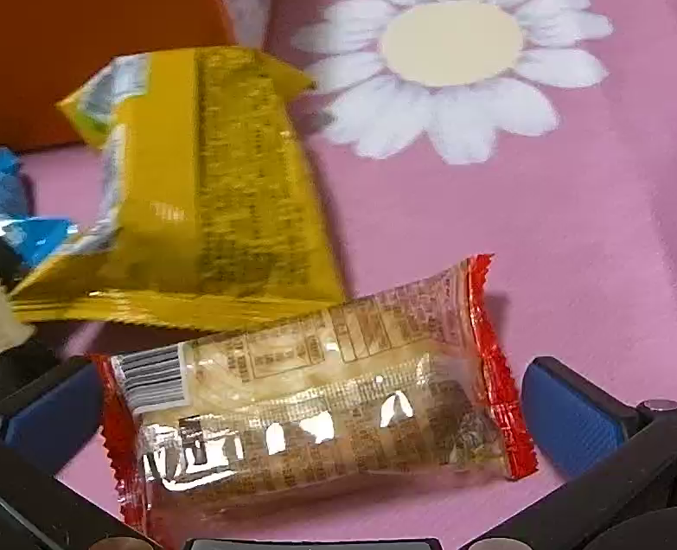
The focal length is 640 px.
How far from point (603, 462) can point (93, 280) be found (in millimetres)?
138

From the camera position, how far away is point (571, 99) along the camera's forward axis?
218mm

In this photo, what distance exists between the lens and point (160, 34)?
0.205 m

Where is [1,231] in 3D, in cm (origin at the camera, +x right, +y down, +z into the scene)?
(-10.7, -1.2, 18.5)

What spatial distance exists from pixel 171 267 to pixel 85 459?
6.1 cm

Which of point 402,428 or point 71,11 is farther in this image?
point 71,11

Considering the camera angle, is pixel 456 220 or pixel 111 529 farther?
pixel 456 220

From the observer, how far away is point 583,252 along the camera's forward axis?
181 mm

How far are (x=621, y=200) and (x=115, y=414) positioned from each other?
0.158 m

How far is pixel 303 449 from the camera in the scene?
0.448 feet

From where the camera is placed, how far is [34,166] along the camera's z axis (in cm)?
24.7

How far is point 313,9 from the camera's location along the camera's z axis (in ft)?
0.921

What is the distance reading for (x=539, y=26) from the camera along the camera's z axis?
24.7 centimetres

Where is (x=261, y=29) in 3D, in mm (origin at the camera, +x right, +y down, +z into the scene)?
(-32, -102, 254)

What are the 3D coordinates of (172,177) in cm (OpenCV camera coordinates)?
(-4.5, -2.6, 16.9)

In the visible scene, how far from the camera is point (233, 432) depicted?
0.138 m

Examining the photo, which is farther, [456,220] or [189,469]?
[456,220]

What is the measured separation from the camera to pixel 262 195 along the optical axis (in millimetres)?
179

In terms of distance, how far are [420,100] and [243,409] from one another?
141 millimetres

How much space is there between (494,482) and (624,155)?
11.9 cm

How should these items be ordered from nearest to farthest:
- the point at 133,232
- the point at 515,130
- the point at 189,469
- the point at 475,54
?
the point at 189,469 < the point at 133,232 < the point at 515,130 < the point at 475,54

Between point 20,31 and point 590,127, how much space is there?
20.6 centimetres

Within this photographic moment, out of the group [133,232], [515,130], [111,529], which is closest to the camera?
[111,529]
